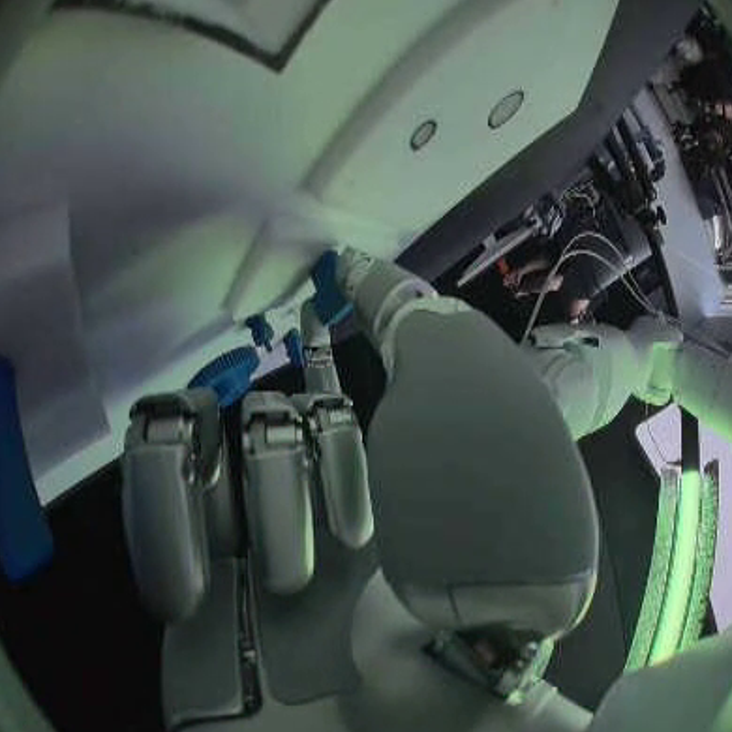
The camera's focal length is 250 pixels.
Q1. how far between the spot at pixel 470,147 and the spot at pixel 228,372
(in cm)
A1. 19.1cm

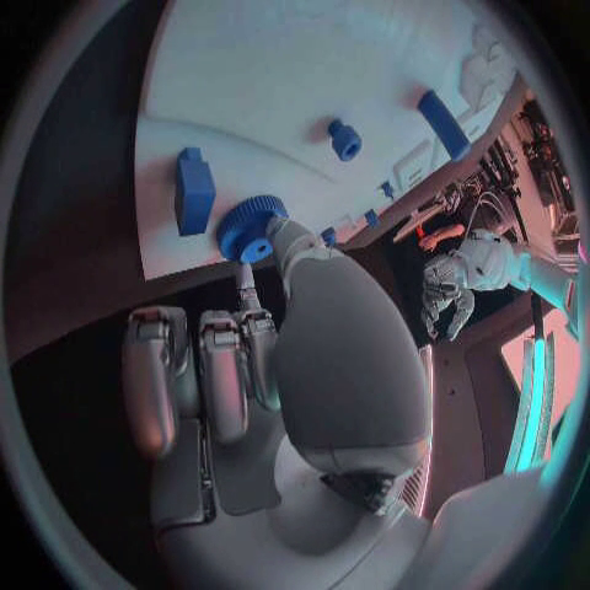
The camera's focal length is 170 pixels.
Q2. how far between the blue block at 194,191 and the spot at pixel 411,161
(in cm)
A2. 21.7cm

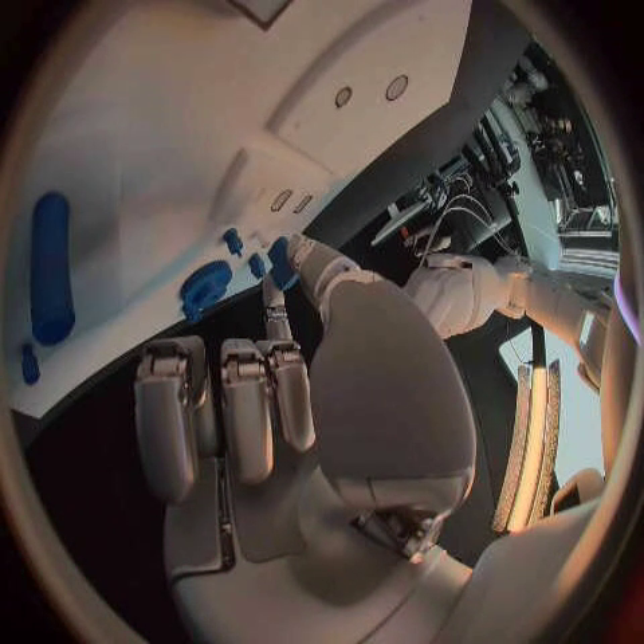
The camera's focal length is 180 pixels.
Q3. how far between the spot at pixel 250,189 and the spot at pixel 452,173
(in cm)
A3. 134.7cm

